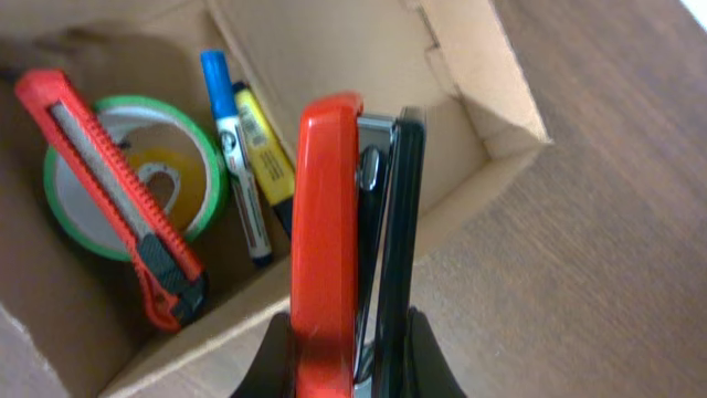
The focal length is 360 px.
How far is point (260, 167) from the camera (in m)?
0.24
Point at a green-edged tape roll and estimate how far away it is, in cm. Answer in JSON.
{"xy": [170, 150], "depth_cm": 23.6}
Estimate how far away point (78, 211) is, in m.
0.19
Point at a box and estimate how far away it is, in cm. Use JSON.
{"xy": [418, 53], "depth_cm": 23.9}
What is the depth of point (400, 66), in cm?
23.9
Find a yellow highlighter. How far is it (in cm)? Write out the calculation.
Pixel: (271, 165)
Edges: (250, 165), (282, 149)
Size in pixels = √((282 - 250)² + (165 - 149)²) = 36 px
Actual size ≈ 2.3 cm
Depth = focal length × actual size / size in pixels = 360 × 2.3 / 36 = 23.0 cm
